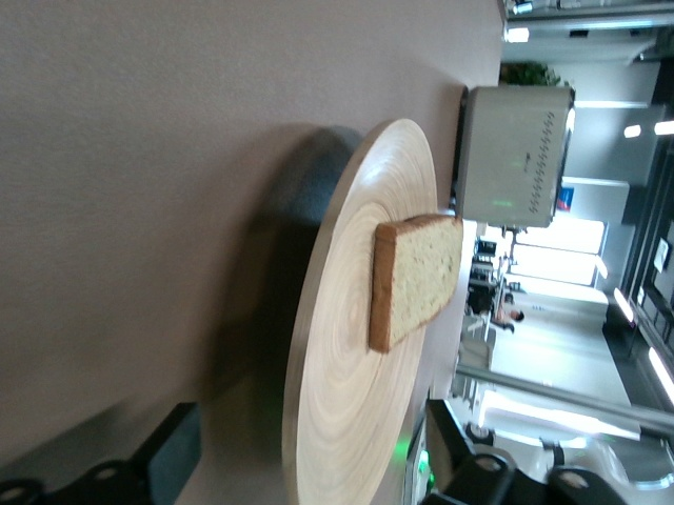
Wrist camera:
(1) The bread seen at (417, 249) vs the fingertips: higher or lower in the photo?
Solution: higher
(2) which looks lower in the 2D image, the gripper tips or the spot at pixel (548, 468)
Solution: the spot at pixel (548, 468)
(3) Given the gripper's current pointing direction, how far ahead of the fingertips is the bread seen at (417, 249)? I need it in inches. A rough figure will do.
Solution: 7
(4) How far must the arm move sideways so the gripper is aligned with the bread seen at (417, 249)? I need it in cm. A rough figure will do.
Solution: 7 right
